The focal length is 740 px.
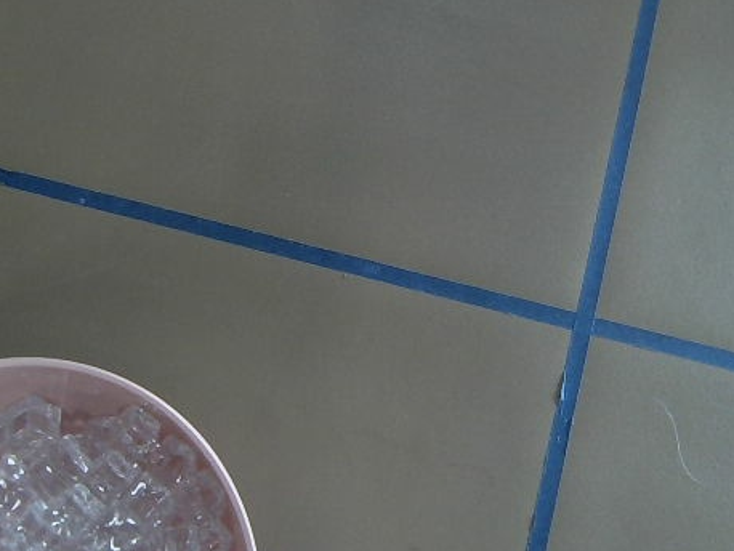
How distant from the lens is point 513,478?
16.05 inches

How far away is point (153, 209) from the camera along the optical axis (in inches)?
16.24

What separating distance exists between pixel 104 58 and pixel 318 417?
0.239 metres

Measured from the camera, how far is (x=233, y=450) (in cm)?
40.2

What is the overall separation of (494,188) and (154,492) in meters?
0.241

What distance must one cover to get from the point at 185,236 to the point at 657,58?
11.49 inches

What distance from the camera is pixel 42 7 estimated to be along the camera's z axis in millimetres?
421

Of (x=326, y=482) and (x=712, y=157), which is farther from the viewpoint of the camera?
(x=712, y=157)

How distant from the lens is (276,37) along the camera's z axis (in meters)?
0.425

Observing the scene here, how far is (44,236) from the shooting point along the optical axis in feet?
1.341

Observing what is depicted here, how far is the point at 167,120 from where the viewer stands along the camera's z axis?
41.8 cm

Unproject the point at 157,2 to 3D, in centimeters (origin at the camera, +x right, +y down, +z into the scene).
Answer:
(-12.3, -16.1, 42.4)

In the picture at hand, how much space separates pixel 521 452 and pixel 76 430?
23.2 centimetres

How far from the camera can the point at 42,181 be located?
41.1cm

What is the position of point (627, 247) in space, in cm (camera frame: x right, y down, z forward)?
(14.6, -1.6, 42.2)

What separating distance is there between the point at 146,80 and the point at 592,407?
310 mm

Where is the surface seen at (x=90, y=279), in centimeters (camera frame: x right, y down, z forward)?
(-15.4, 0.2, 40.7)

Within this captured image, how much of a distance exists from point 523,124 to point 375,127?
85 mm

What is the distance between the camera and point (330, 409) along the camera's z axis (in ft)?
1.334
